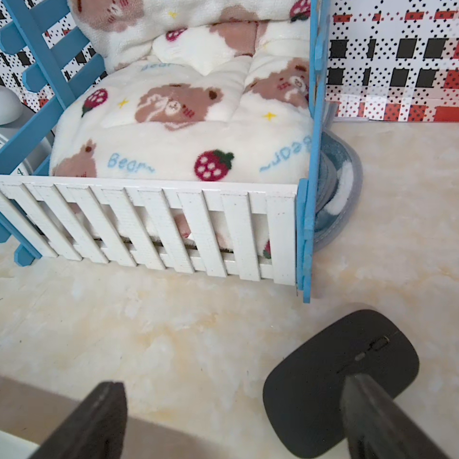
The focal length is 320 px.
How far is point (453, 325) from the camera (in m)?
0.25
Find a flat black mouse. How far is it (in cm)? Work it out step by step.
Pixel: (308, 399)
Endpoints: (274, 430), (399, 330)
Span in the image = sqrt((399 - 274)^2 + (430 - 330)^2) = 160 px
True span ≈ 11.3 cm
Distance = focal length * true span / span in the image = 320 * 11.3 / 160 = 22.6 cm
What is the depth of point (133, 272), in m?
0.32
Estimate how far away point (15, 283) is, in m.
0.33
